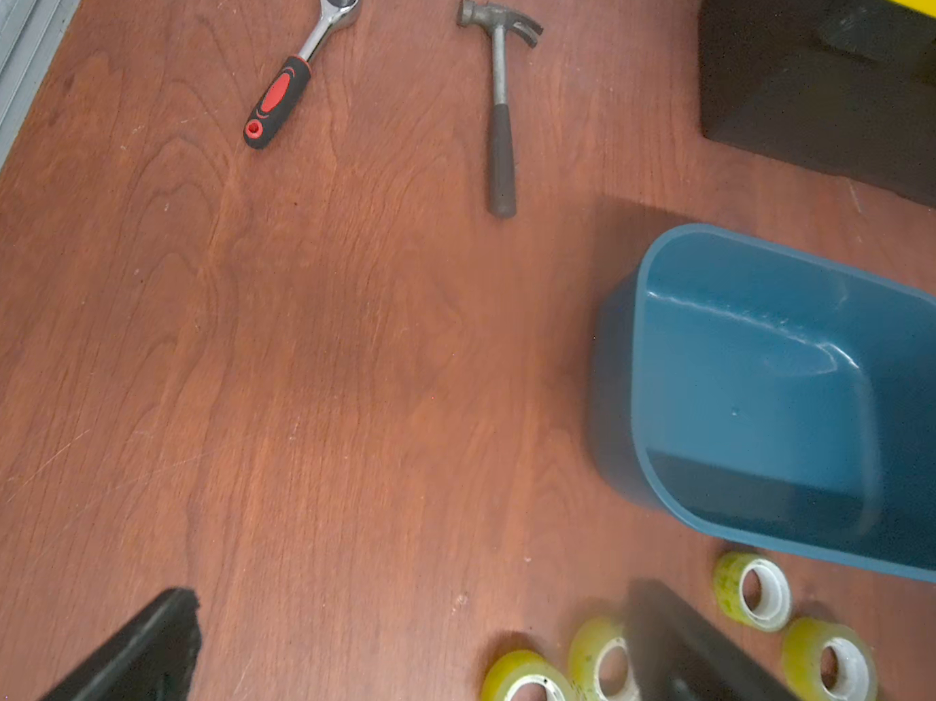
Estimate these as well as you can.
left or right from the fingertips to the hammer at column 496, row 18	right
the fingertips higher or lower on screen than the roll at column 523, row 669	higher
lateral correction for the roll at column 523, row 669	right
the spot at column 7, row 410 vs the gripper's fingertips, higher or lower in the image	higher
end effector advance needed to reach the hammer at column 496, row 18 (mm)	360
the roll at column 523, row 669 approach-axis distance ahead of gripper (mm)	83
